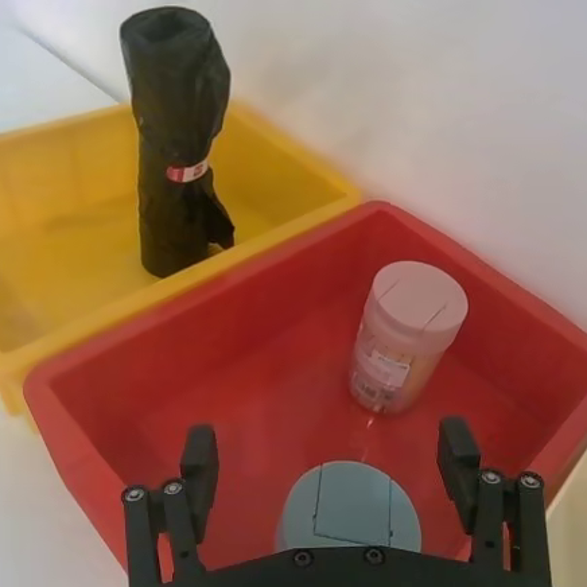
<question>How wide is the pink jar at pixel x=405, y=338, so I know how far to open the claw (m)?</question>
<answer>0.045 m</answer>
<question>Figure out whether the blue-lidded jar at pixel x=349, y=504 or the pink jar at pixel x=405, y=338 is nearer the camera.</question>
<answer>The blue-lidded jar</answer>
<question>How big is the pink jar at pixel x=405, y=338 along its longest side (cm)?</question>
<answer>8.7 cm</answer>
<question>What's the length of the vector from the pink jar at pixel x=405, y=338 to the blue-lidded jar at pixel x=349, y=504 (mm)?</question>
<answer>98 mm</answer>
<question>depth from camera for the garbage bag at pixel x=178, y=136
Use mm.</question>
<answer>276 mm</answer>
